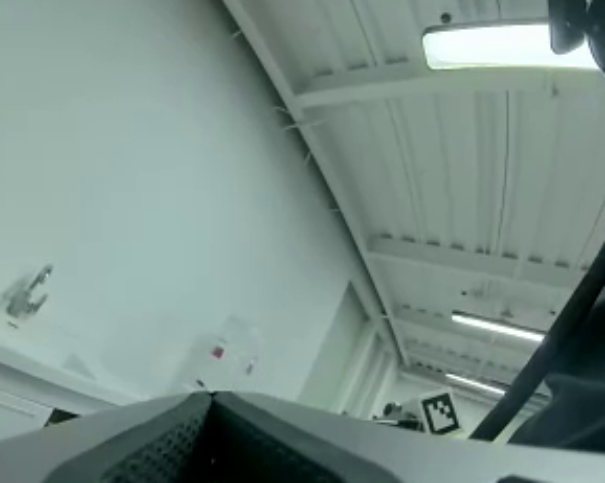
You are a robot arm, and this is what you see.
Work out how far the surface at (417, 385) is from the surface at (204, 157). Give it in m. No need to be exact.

5.5 m

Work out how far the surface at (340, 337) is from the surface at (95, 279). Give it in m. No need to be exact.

3.4 m

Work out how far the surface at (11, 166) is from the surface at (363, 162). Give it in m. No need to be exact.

2.5 m

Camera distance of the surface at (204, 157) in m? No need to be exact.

1.7 m

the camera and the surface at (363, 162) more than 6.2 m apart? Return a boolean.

false

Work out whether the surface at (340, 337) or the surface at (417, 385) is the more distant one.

the surface at (417, 385)

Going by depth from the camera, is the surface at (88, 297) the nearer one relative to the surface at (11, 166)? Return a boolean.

false

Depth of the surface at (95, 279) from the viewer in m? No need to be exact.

1.3 m

